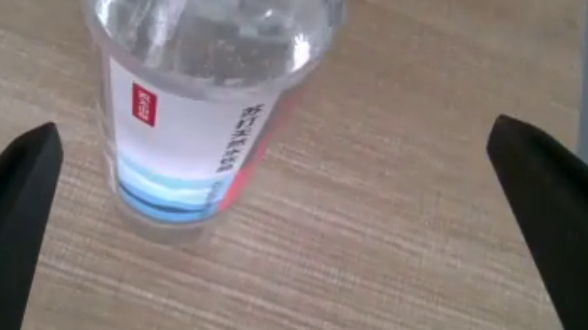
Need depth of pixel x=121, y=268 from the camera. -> 9.1 inches.
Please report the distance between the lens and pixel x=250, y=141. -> 5.3 inches.
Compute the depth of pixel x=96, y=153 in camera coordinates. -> 9.6 inches.
